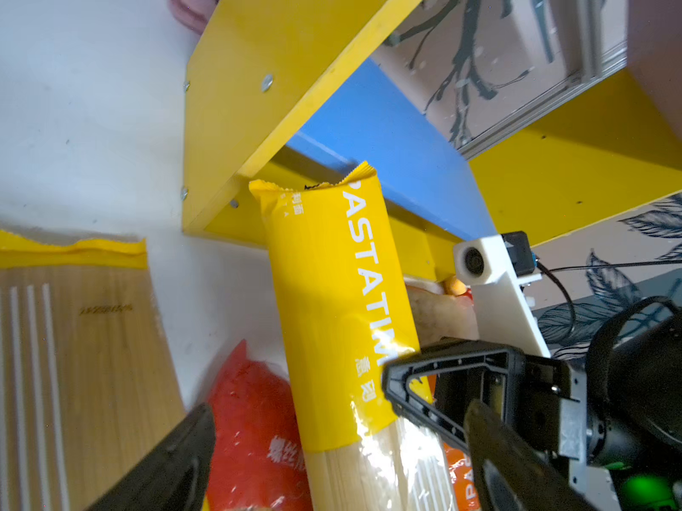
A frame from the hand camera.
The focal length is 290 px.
**Quick check: is the yellow pack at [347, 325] more than 10 mm off the gripper's aim line? (yes/no)**
Yes

**Considering only the image's vertical axis, to reach the yellow pack at [347, 325], which way does the red spaghetti pack at [259, 471] need to move?**
Up

**Would the red spaghetti pack at [259, 471] be described as being to the right of the gripper? (yes/no)**
No

